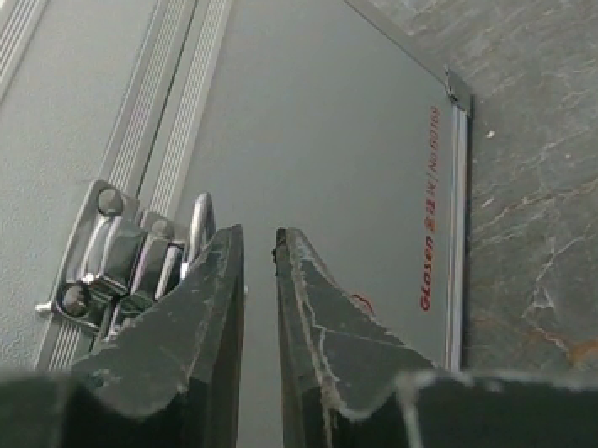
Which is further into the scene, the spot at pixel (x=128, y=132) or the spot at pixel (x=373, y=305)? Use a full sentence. Between the spot at pixel (x=128, y=132) and the spot at pixel (x=373, y=305), the one lying at greater depth is the spot at pixel (x=373, y=305).
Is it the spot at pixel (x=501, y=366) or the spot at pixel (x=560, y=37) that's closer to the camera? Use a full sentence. The nearer to the camera, of the spot at pixel (x=501, y=366) and the spot at pixel (x=560, y=37), is the spot at pixel (x=501, y=366).
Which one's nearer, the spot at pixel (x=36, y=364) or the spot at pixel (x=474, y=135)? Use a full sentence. Out of the spot at pixel (x=36, y=364) and the spot at pixel (x=474, y=135), closest to the camera is the spot at pixel (x=36, y=364).
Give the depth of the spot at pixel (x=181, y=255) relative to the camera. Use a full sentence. The spot at pixel (x=181, y=255) appears at a camera distance of 152 mm.
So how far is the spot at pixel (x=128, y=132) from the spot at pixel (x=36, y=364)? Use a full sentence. distance from the spot at pixel (x=128, y=132) to the spot at pixel (x=36, y=364) is roughly 53 mm
